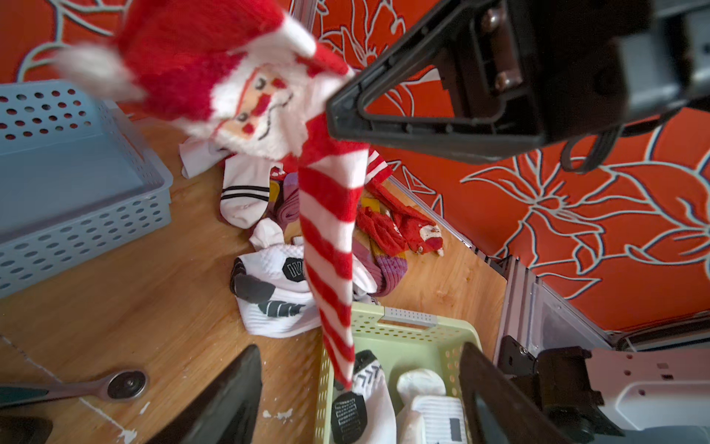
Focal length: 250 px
In this wrist-cam shot, is the green basket seen at 408,349 right of the fingers?
a. No
b. Yes

b. Yes

what's the forward distance to the green basket seen at 408,349 from the fingertips along the tool axis
a. 16 inches
b. 7 inches
c. 35 inches

b. 7 inches

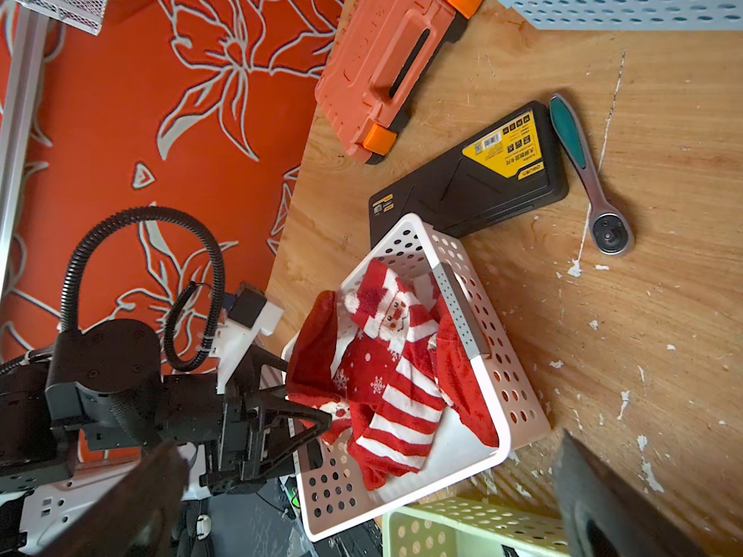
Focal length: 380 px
In this wrist-cam shot, is the black case seen at 456,192 right of the fingers?
a. Yes
b. No

a. Yes

what's the forward distance to the black case seen at 456,192 from the fingertips along the tool axis
a. 21 inches
b. 13 inches
c. 8 inches

b. 13 inches

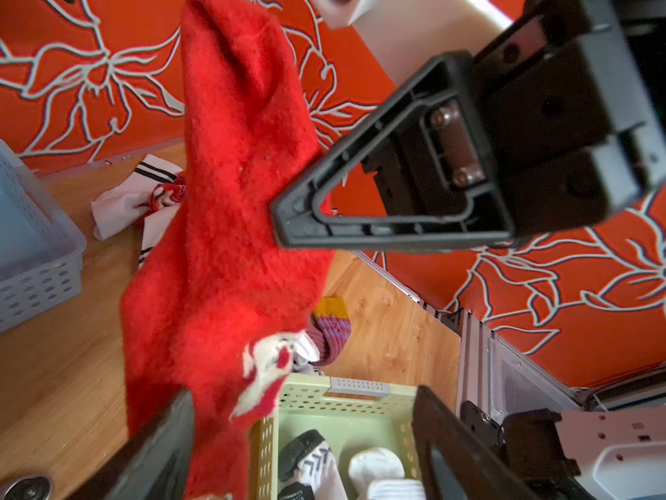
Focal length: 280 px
In this wrist-cam shot, is the red sock seen at 220,290 right of the fingers?
a. No
b. Yes

a. No

